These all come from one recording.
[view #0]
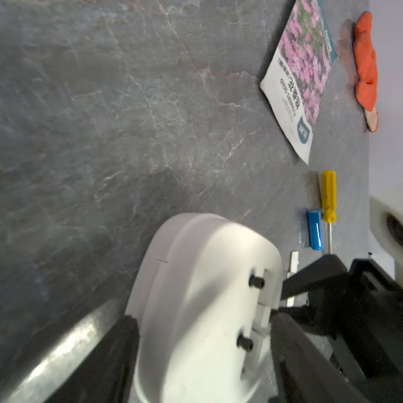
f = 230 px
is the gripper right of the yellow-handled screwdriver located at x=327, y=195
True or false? false
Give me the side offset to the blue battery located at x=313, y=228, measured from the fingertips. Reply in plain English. The lateral shift required before the jaws line up with the blue battery located at x=313, y=228 is 13.6 cm to the right.
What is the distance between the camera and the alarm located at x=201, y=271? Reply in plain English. The camera is separated from the alarm located at x=201, y=271 by 9.7 cm.
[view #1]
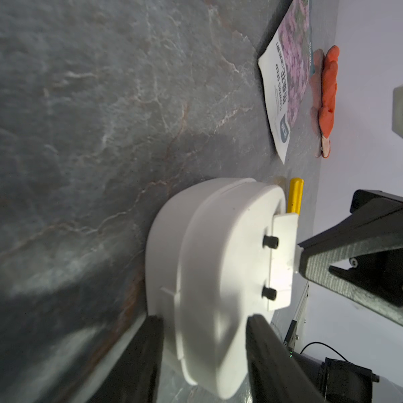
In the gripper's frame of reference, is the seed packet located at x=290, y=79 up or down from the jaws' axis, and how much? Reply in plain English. In the wrist view, the vertical jog that puts the tool tip in line with the seed packet located at x=290, y=79 is 8.5 cm up.
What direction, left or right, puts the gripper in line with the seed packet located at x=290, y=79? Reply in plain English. Compared with the jaws, the seed packet located at x=290, y=79 is off to the right.
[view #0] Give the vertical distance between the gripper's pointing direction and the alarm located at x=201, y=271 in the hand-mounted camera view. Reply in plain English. According to the wrist camera, the alarm located at x=201, y=271 sits relative to the claw's center line at 1.8 cm up.
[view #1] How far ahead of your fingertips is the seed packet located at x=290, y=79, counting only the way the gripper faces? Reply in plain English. Looking down the gripper's axis, the fingertips are behind the seed packet located at x=290, y=79 by 18.6 cm.
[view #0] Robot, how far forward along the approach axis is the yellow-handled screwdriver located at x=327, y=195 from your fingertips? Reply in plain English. The gripper's remaining advance to be level with the yellow-handled screwdriver located at x=327, y=195 is 20.4 cm.
